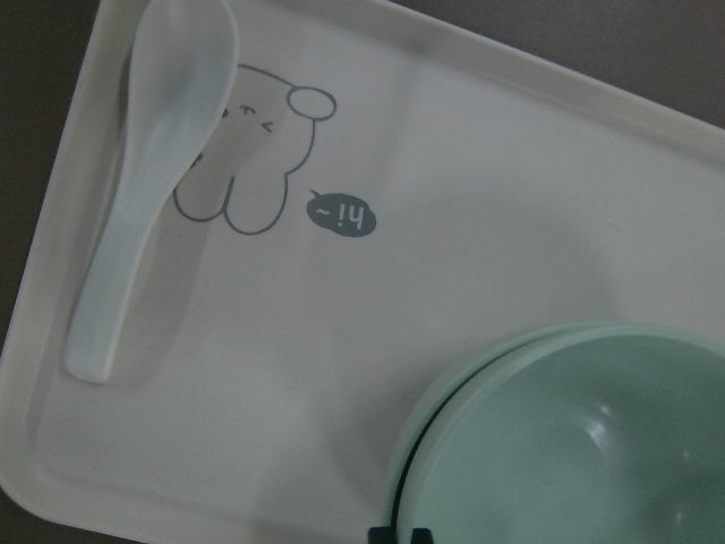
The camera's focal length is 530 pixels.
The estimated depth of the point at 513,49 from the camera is 21 cm.
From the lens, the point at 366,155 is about 21 cm away.
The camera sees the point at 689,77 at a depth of 23 cm.
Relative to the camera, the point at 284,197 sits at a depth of 21 cm.
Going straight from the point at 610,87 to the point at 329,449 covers 19 cm.
